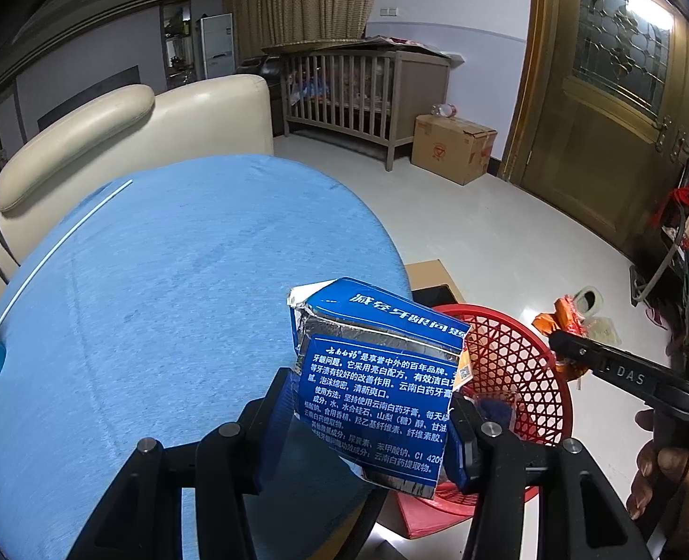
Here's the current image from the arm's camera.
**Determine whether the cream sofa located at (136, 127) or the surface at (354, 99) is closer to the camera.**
the cream sofa located at (136, 127)

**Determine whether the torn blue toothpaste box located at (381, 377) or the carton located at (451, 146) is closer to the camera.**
the torn blue toothpaste box

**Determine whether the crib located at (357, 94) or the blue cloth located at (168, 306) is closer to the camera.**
the blue cloth

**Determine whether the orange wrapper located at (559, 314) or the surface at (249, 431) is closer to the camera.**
the surface at (249, 431)

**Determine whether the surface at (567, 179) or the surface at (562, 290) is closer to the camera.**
the surface at (562, 290)

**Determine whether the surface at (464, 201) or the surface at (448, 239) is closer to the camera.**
the surface at (448, 239)

